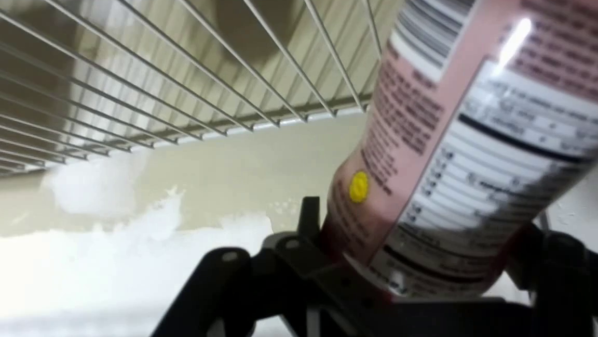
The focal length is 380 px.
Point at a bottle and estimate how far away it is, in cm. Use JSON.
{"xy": [520, 81], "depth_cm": 8.1}
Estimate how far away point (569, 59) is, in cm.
7.7
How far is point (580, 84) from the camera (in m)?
0.079
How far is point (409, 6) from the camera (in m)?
0.095
